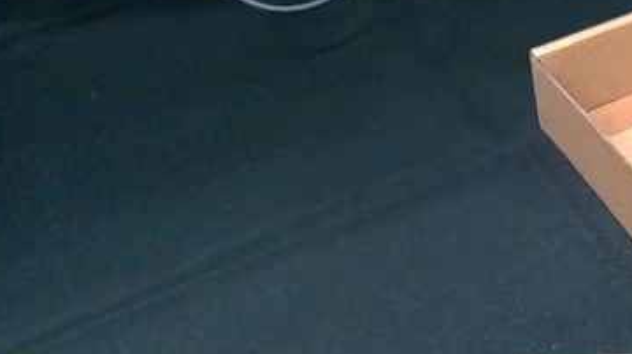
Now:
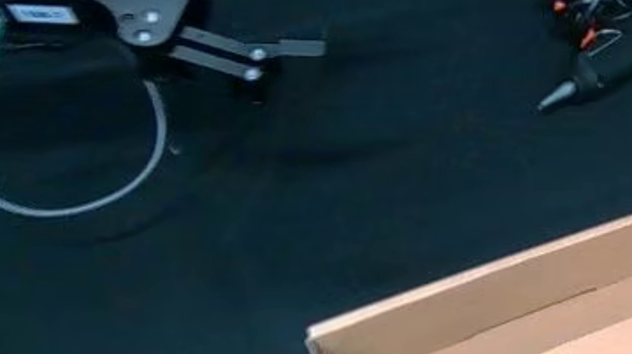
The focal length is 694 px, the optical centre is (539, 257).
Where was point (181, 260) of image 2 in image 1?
[393, 55]
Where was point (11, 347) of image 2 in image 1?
[272, 124]
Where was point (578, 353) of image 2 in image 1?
out of view
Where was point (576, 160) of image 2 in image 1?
out of view
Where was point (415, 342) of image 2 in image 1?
[619, 78]
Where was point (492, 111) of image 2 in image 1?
out of view
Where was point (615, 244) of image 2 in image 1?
out of view
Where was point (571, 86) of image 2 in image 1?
out of view
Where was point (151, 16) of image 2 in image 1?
out of view
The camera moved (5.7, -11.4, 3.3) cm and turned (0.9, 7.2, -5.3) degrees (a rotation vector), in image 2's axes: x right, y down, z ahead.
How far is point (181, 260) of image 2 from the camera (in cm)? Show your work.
In image 1: (393, 55)
Lens distortion: small
With the camera's turn undone = (393, 55) rotated by (-0.9, -7.2, 5.3) degrees = (320, 43)
Parallax in y = 43 - 260 = -217 px
Pixels from centre = 43 - 257 = -214 px
Depth = (focal length * move down - pixels from centre * move ahead) / parallax = (694 * (-11.4) - (-214) * 3.3) / (-217) = (-7911.6 - (-706.2)) / (-217) = -7205.4 / (-217) = 33.2 cm
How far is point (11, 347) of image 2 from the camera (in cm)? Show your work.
In image 1: (272, 124)
Lens distortion: too large to triangulate
Depth: about 29.1 cm
